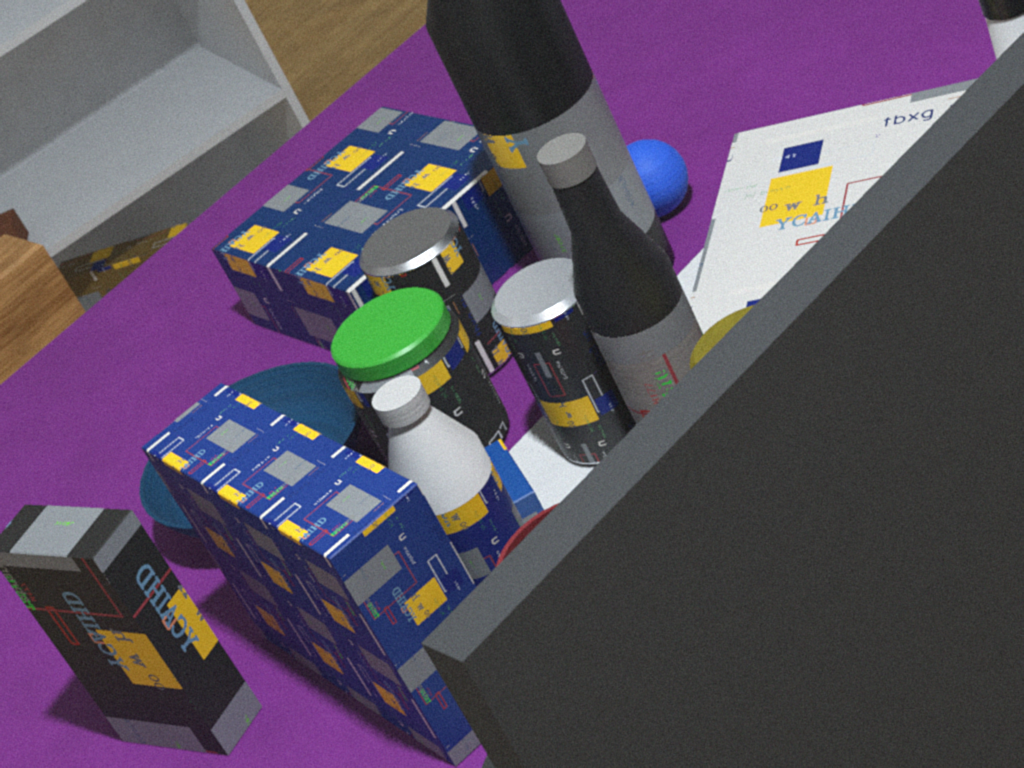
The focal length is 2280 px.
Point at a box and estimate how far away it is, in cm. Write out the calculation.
Position in the image: (126, 627)
Edges: (41, 505), (219, 753)
Apparent size = sqrt((219 - 41)^2 + (753 - 505)^2) = 305 px
Physical size: about 18.4 cm
Distance from the camera = focal length * physical size / apparent size = 2280 * 18.4 / 305 = 137.5 cm
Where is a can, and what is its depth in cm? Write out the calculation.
Position in the image: (562, 360)
Edges: (525, 379), (599, 350)
Apparent size = sqrt((599 - 525)^2 + (379 - 350)^2) = 79 px
Physical size: about 5.1 cm
Distance from the camera = focal length * physical size / apparent size = 2280 * 5.1 / 79 = 147.2 cm
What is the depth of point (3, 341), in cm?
258.6
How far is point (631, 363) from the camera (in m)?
1.350
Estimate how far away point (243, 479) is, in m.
1.288
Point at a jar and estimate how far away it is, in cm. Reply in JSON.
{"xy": [421, 351], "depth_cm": 144.9}
